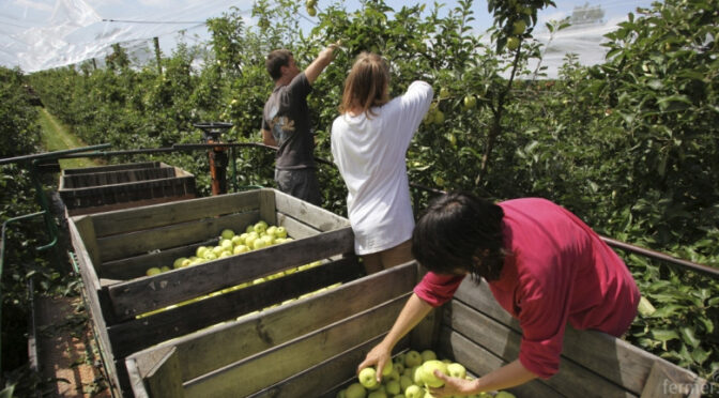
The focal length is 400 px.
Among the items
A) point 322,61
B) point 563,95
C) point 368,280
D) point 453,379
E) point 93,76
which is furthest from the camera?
point 93,76

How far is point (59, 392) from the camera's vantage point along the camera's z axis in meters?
2.64

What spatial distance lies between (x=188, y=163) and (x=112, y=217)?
354 centimetres

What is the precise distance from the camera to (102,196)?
11.1 feet

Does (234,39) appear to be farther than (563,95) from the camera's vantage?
Yes

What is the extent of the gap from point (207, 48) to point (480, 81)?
25.2 ft

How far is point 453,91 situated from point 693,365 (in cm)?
183

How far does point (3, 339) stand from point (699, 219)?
179 inches

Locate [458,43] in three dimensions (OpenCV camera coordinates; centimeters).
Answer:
(67, -106, 269)

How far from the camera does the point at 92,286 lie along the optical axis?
1728 millimetres

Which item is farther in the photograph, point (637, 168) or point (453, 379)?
point (637, 168)

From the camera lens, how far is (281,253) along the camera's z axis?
6.85ft

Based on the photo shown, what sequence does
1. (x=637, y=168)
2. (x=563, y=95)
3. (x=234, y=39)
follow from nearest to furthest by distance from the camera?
(x=637, y=168) < (x=563, y=95) < (x=234, y=39)

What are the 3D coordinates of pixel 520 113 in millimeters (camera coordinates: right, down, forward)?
(1176, -621, 2895)

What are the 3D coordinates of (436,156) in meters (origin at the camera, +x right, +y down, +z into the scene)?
(0.54, -0.30, 2.78)

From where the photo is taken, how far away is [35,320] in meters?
3.24

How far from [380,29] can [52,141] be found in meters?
15.3

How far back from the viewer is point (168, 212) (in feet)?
9.33

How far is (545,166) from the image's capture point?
2385 millimetres

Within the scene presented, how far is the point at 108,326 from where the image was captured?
1.60m

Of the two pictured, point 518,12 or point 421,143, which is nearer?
point 518,12

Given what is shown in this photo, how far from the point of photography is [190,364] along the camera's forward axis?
141cm

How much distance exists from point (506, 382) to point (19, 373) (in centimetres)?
277
